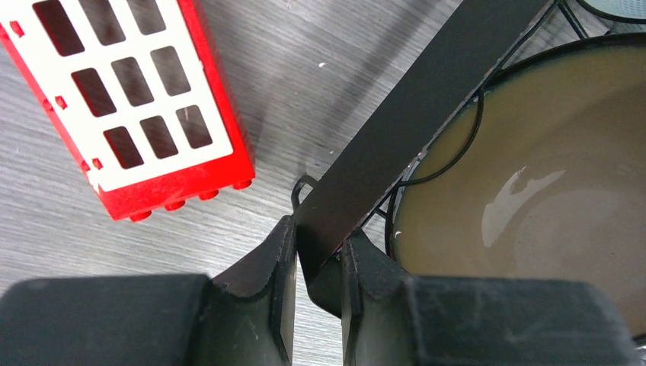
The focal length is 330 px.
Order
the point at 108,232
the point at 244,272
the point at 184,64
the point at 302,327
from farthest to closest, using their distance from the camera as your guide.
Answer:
the point at 302,327 → the point at 108,232 → the point at 184,64 → the point at 244,272

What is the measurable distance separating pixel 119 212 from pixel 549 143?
0.620ft

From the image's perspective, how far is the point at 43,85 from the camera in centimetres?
11.4

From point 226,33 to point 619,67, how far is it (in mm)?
161

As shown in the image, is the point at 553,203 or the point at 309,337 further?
the point at 309,337

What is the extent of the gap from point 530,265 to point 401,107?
0.358 ft

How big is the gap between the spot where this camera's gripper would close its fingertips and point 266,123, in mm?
58

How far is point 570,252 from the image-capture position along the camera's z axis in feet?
0.505

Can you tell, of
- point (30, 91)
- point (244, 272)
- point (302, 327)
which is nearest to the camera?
point (244, 272)

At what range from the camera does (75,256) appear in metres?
0.175

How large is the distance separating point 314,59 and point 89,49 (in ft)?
0.298

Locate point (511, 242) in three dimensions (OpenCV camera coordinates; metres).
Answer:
(0.093, 0.028, 0.161)

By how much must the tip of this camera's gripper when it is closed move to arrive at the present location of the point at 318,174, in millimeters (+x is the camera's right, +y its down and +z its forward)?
(0, -24, 34)

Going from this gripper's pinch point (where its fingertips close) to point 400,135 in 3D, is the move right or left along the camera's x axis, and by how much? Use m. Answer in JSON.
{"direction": "right", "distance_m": 0.030}

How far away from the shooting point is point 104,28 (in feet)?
0.366

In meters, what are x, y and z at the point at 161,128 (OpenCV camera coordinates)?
(-0.064, -0.022, 0.129)

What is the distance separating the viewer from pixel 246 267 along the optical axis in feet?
0.286

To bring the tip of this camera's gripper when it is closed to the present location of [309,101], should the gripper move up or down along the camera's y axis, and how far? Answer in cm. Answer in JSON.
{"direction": "up", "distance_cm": 6.0}

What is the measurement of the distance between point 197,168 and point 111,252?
0.088 m

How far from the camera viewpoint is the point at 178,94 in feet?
0.404

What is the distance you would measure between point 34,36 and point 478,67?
5.74 inches

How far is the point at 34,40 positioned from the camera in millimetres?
109

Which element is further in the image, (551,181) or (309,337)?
(309,337)

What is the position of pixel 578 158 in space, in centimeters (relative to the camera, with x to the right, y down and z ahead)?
(11.3, -1.2, 14.3)

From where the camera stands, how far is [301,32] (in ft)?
0.504

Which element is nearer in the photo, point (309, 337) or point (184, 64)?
point (184, 64)

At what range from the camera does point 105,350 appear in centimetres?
3.0
